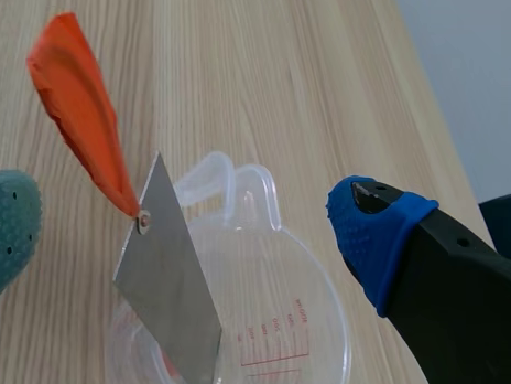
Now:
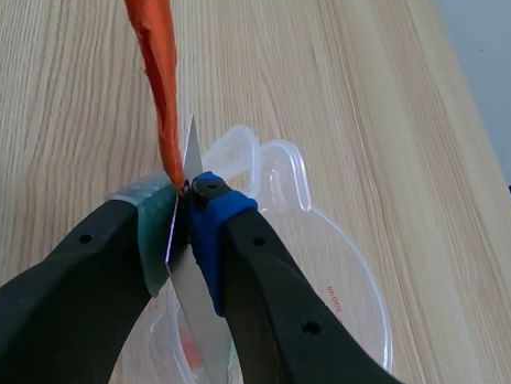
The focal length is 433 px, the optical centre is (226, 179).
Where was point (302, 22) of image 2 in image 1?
[280, 49]
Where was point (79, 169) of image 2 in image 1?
[67, 188]
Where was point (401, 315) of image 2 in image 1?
[372, 325]
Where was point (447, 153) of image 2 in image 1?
[418, 172]
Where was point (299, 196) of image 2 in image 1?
[270, 217]
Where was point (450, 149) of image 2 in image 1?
[422, 168]
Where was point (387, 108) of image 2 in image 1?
[360, 130]
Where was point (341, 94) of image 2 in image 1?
[317, 116]
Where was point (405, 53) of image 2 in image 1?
[379, 77]
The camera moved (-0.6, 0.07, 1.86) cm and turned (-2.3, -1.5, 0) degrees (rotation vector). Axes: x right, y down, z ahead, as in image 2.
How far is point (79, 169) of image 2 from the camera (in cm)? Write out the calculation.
In image 1: (67, 188)
Lens distortion: small
Corrected for the turn = (67, 188) rotated by (2.3, 1.5, 0) degrees = (80, 171)
Shift in y = 171 − 169 = 2 px, too small to triangulate
Depth by eye ≈ 22.8 cm
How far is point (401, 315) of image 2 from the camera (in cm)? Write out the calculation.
In image 1: (372, 325)
Lens distortion: small
Corrected for the turn = (372, 325) rotated by (2.3, 1.5, 0) degrees = (383, 307)
Shift in x = 383 − 401 = -18 px
Pixels from centre = 383 − 226 = 157 px
Depth = (focal length × move right − pixels from centre × move ahead) ÷ shift = (433 × (-0.6) − 157 × 1.86) ÷ (-18) = (-259.8 − 292.02) ÷ (-18) = -551.82 ÷ (-18) = 30.7 cm
